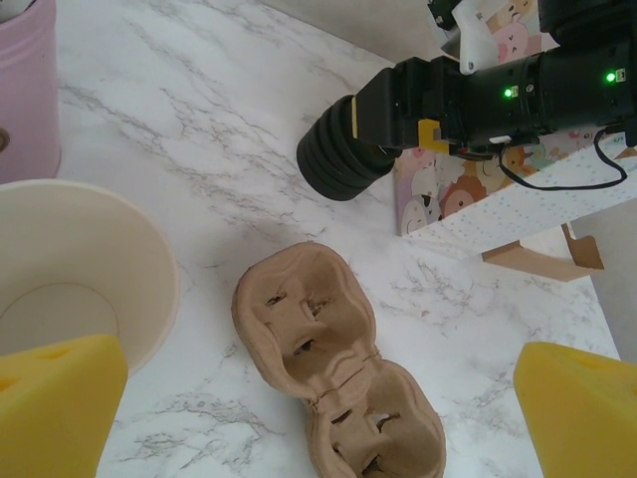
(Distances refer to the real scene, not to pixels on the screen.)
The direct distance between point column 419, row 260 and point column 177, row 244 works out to 27.6 cm.
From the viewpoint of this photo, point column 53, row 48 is 20.3 cm away.
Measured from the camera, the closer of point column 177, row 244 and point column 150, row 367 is point column 150, row 367.
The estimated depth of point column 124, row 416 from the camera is 25.8 cm.
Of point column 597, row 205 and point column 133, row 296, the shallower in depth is point column 133, row 296.
